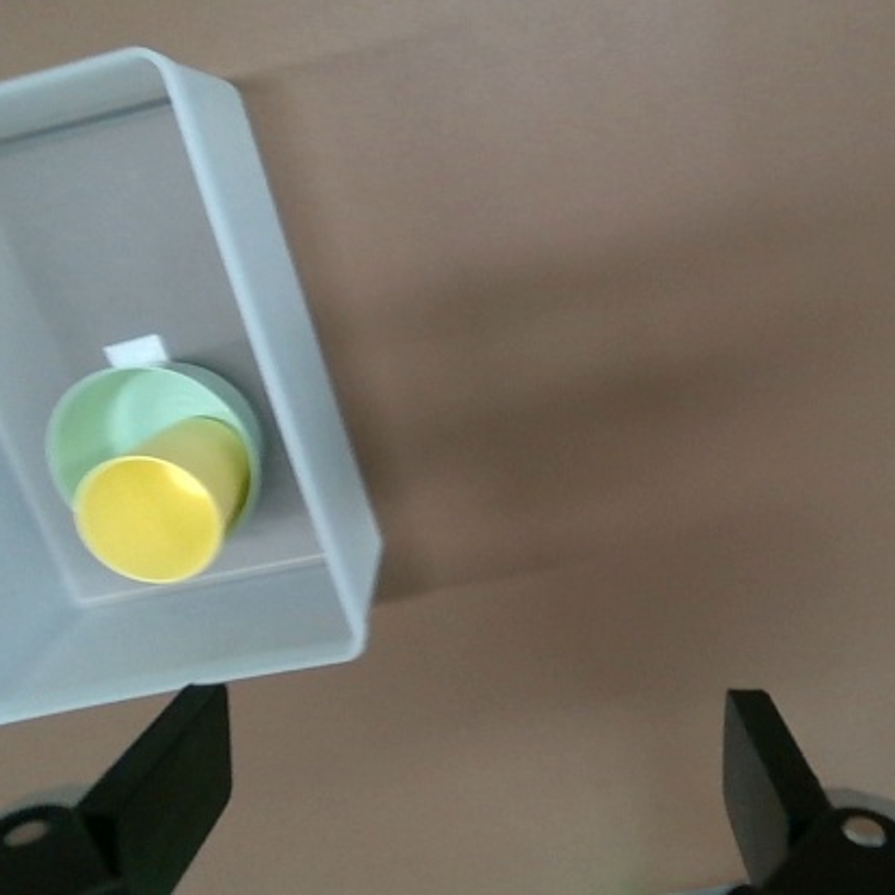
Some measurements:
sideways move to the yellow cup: 19.4 centimeters to the left.
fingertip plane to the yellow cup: 28.1 centimeters.
